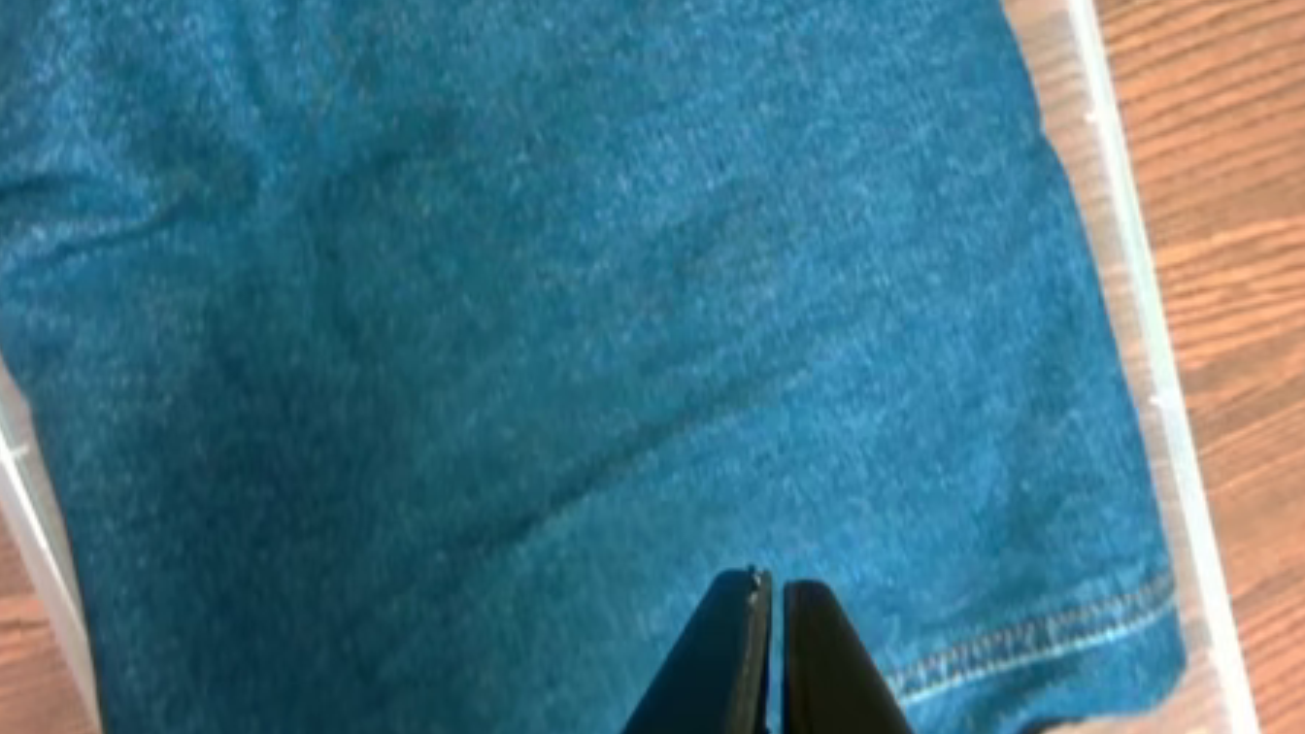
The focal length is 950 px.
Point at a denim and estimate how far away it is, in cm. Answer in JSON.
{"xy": [534, 254], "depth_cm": 23.4}
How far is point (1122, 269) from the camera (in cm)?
25.7
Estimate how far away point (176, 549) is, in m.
0.200
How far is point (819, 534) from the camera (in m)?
0.252
